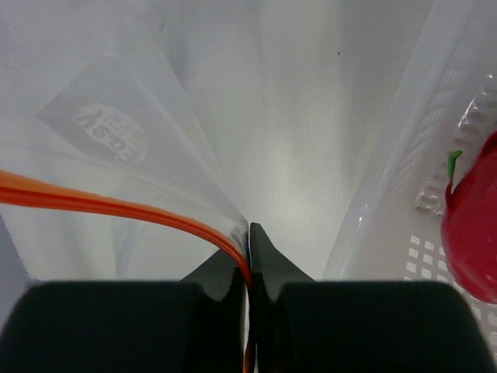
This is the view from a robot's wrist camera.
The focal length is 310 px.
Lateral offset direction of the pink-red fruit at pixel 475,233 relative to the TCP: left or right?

right

